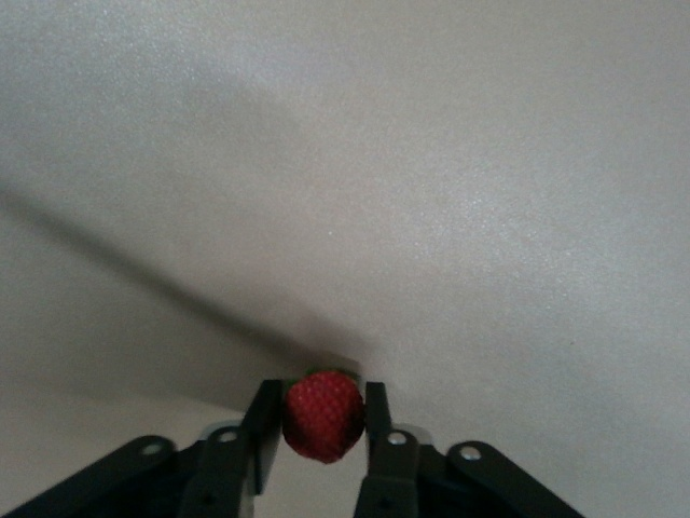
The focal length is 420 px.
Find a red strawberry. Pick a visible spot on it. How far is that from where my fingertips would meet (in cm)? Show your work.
Where the fingertips would meet: at (322, 421), depth ≈ 16.4 cm
Red strawberry: at (325, 405), depth ≈ 14.1 cm
Forward = object depth - fingertip depth = 14.1 - 16.4 = -2.3 cm
Right of the fingertips ≈ 0.2 cm
Down from the fingertips ≈ -1.5 cm
Straight-line distance = √(forward² + right² + down²) = √((-2.3)² + 0.2² + (-1.5)²) = 2.8 cm
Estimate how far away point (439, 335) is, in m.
0.16
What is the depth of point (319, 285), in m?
0.15
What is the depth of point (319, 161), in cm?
14.4
